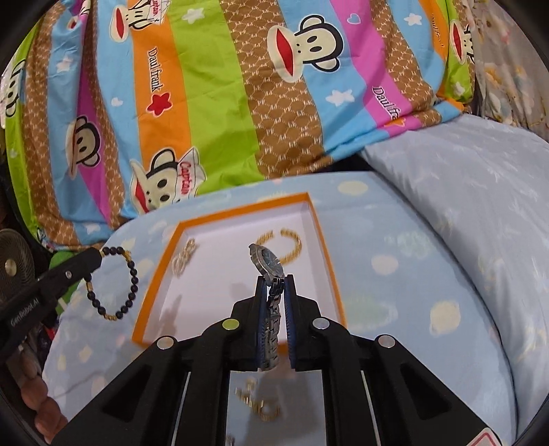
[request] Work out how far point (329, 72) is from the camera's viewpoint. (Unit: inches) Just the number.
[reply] 15.4
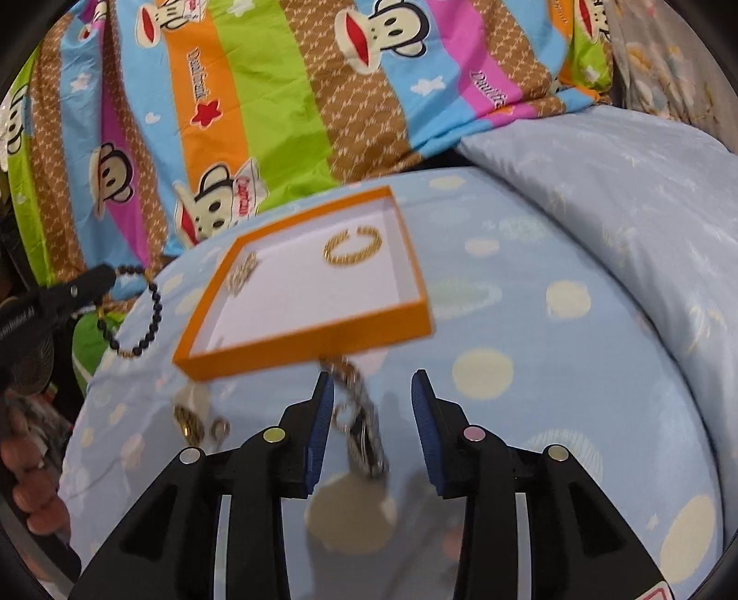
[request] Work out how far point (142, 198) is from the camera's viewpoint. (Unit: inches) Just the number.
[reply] 19.6
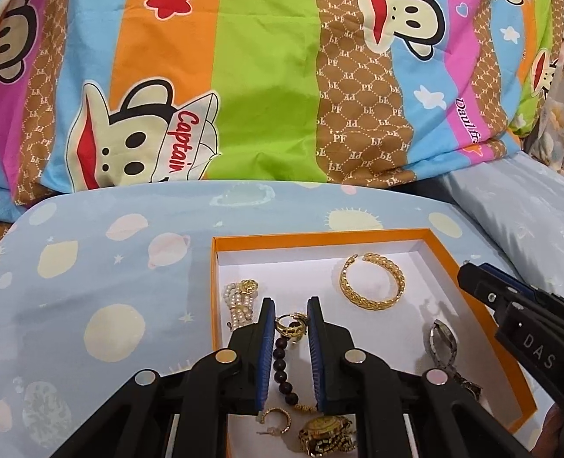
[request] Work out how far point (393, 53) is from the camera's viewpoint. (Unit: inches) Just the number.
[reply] 14.1
